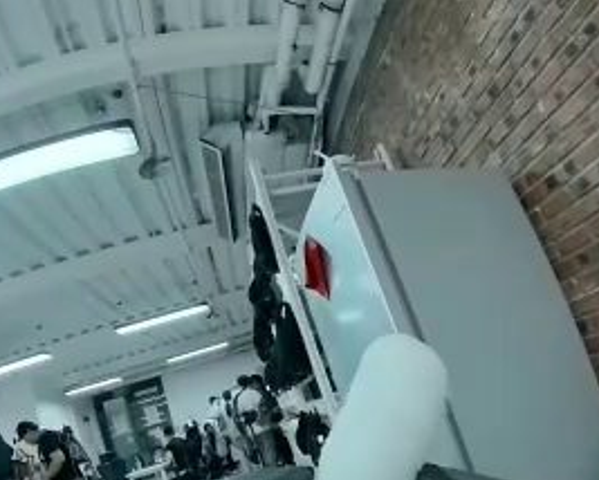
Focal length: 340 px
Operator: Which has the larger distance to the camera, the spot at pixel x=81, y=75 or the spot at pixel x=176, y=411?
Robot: the spot at pixel x=176, y=411
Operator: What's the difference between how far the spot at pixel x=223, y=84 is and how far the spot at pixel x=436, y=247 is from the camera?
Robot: 140 cm
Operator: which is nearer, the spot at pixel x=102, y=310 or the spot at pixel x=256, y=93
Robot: the spot at pixel x=256, y=93
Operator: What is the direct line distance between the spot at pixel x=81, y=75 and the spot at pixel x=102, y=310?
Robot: 351 cm
